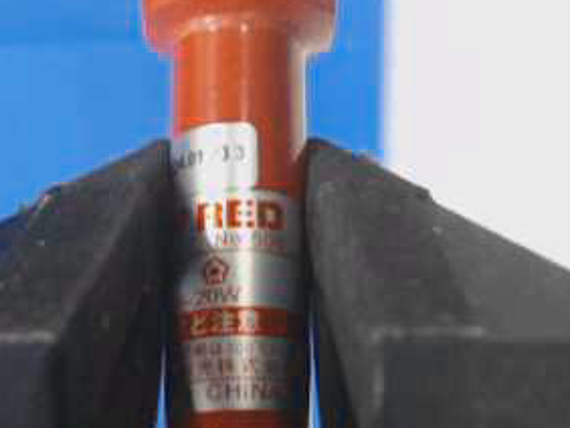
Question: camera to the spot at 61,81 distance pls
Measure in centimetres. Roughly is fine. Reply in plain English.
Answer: From the lens, the spot at 61,81 is about 27 cm away.

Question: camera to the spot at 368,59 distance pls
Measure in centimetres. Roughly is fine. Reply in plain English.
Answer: From the lens, the spot at 368,59 is about 26 cm away.

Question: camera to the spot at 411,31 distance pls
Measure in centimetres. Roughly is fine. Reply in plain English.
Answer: From the lens, the spot at 411,31 is about 26 cm away.

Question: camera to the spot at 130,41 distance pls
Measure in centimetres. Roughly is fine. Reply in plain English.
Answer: From the lens, the spot at 130,41 is about 27 cm away.

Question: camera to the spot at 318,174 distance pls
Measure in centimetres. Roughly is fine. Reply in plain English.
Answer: From the lens, the spot at 318,174 is about 14 cm away.

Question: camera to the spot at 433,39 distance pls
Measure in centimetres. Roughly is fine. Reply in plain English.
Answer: From the lens, the spot at 433,39 is about 26 cm away.

